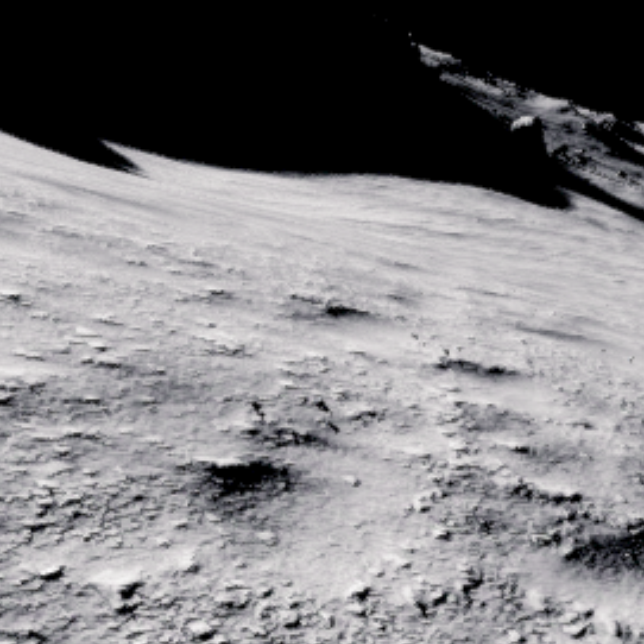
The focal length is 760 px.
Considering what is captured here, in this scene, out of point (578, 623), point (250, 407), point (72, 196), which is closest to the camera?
point (578, 623)

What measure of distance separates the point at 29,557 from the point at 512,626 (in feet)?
3.42

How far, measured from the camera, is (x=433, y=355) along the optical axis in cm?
429

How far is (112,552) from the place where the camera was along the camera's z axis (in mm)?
1688

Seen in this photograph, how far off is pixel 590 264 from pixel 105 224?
65.3 ft

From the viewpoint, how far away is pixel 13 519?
1.73m

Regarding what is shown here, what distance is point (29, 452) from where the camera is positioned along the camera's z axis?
6.69ft

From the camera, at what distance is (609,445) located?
3377 millimetres

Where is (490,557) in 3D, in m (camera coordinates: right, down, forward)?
(0.47, 0.66, 2.02)

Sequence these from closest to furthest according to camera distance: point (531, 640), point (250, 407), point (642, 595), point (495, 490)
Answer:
point (531, 640), point (642, 595), point (495, 490), point (250, 407)

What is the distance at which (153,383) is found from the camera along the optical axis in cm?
272

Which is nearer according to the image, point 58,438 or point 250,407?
point 58,438

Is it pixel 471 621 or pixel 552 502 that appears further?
pixel 552 502

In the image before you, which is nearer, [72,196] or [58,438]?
[58,438]

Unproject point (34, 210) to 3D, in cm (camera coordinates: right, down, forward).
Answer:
(-172, -66, 535)

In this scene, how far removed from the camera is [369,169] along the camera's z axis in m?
43.1

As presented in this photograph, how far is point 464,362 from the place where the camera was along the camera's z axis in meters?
4.30

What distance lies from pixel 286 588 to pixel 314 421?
43.4 inches

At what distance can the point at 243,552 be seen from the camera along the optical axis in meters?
1.80

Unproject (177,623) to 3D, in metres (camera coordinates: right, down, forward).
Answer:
(-0.27, 0.58, 1.50)

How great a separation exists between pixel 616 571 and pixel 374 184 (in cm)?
3741

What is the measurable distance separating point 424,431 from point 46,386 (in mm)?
1309

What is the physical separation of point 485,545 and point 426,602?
419mm
